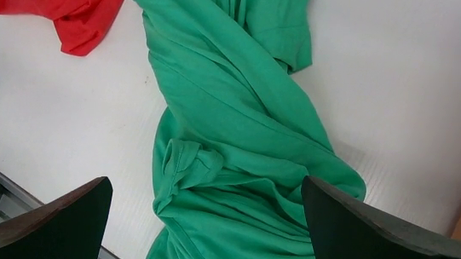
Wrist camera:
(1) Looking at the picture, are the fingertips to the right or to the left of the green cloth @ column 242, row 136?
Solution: left
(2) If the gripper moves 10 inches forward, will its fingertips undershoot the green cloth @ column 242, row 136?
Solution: no
